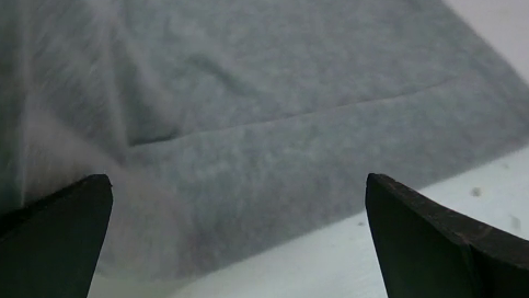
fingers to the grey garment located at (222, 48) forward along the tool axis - 152 mm
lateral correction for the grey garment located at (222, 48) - Left
